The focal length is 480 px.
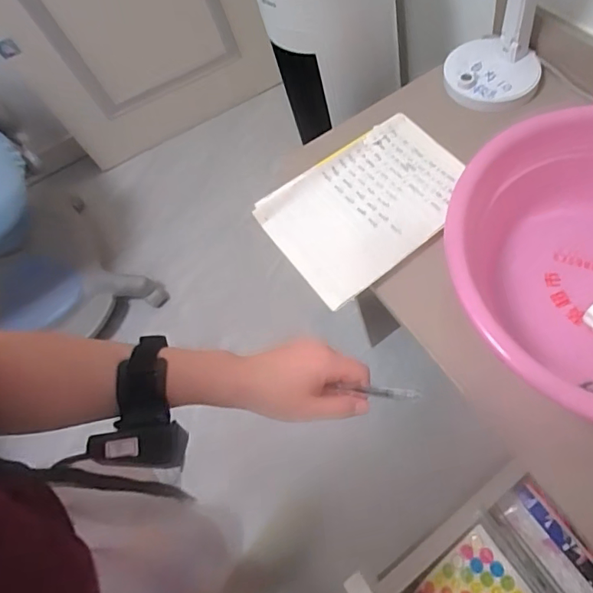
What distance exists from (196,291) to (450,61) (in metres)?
1.194

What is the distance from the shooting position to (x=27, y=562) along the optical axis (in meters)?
0.316

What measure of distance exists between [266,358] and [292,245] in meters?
0.209

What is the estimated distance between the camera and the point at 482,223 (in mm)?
498

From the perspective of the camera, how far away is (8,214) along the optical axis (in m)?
1.431

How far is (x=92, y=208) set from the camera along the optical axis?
6.222 ft

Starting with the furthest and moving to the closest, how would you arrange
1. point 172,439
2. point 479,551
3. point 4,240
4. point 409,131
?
point 4,240 → point 409,131 → point 479,551 → point 172,439

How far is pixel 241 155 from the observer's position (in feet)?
6.127

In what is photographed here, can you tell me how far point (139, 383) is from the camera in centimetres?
43.3

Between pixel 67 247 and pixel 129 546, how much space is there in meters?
1.465

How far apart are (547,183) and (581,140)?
0.063 meters

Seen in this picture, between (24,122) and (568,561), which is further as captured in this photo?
(24,122)

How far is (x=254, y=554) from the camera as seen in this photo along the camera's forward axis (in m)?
1.195

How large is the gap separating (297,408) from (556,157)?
404 mm

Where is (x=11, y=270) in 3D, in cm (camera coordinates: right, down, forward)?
(-86.8, -10.3, 169.1)

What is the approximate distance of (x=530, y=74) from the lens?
638mm

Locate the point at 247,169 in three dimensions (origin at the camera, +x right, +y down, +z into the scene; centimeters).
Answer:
(-17.9, -49.7, 185.4)

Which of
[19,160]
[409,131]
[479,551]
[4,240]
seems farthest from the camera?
[4,240]

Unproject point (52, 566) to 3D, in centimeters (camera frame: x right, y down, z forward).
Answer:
(-13.7, 15.2, 33.9)

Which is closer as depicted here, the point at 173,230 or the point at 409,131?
the point at 409,131

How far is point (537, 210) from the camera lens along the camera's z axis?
551mm

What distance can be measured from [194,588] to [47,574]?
29.1cm

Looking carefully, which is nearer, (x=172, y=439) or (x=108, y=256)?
(x=172, y=439)
